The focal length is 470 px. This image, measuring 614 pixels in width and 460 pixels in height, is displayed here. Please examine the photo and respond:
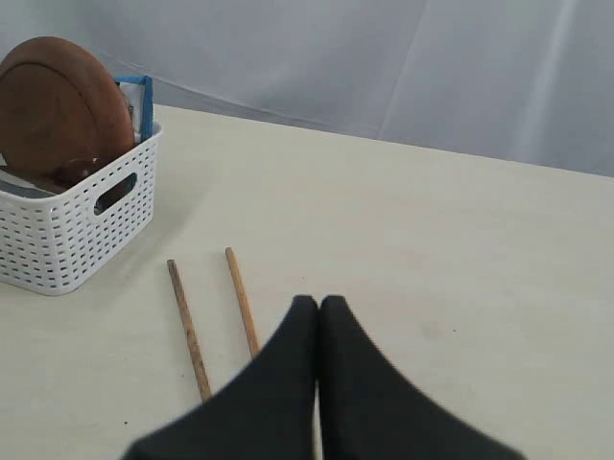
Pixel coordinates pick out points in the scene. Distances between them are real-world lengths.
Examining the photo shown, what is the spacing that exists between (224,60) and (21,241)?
771 millimetres

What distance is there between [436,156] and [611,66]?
501 mm

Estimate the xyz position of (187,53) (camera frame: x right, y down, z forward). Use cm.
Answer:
(-25.3, -33.8, 101.3)

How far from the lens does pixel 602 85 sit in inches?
36.85

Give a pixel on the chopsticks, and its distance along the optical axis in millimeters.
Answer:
(187,327), 352 millimeters

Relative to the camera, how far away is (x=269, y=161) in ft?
1.938

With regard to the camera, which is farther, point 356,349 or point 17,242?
point 17,242

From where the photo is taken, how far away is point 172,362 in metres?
0.326

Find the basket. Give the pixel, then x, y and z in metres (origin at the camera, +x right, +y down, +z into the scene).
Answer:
(67, 231), at (-0.165, 0.014, 0.330)

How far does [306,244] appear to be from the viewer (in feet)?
1.506

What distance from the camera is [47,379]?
0.302 m

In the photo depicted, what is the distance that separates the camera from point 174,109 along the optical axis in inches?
26.79

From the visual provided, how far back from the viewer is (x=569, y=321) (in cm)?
42.5

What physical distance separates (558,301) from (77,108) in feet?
1.478

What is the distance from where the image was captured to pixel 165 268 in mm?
402

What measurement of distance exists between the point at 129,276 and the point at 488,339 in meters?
0.298

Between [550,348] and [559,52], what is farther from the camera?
[559,52]

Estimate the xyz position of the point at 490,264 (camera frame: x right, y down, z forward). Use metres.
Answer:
(0.186, 0.053, 0.479)

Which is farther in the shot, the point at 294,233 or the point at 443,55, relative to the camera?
the point at 443,55
